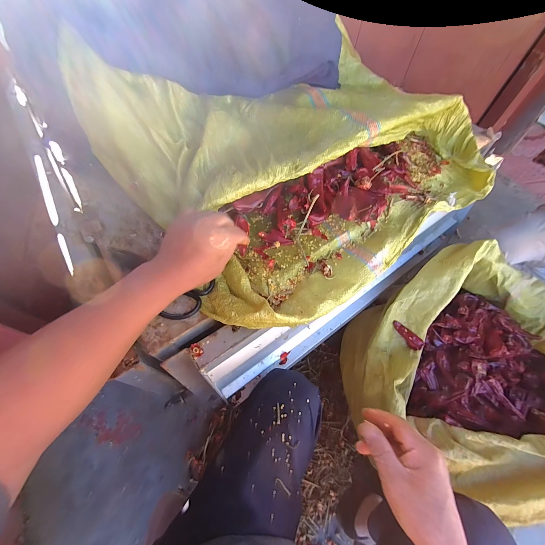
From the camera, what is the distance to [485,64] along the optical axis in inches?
45.86

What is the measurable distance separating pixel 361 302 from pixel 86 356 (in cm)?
63.6

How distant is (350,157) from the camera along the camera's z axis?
502 millimetres

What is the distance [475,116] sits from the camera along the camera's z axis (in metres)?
1.39

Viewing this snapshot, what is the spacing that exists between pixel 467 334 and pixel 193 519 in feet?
2.38

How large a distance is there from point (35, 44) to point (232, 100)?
0.61 meters

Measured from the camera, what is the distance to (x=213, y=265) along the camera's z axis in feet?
1.07

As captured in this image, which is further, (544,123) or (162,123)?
(544,123)

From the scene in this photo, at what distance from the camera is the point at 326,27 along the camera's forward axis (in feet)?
2.17

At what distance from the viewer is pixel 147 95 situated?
0.47 metres

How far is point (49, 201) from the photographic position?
0.53 m

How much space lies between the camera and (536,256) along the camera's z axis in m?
0.71

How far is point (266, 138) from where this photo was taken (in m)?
0.52

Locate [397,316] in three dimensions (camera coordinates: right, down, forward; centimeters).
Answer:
(34.6, 12.1, 68.6)

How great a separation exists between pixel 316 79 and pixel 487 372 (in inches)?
33.56

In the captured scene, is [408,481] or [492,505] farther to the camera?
[492,505]

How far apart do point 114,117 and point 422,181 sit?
0.64 meters

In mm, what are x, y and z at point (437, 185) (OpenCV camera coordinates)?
(377, -198, 566)

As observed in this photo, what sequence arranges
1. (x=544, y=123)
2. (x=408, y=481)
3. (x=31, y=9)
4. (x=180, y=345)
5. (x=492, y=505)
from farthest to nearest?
(x=544, y=123) → (x=31, y=9) → (x=492, y=505) → (x=180, y=345) → (x=408, y=481)

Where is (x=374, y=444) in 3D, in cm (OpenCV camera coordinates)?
(12.0, 20.3, 29.2)

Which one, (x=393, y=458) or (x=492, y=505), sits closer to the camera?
(x=393, y=458)

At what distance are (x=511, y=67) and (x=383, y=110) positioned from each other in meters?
1.28

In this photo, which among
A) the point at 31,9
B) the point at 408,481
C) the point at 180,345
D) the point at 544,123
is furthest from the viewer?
the point at 544,123
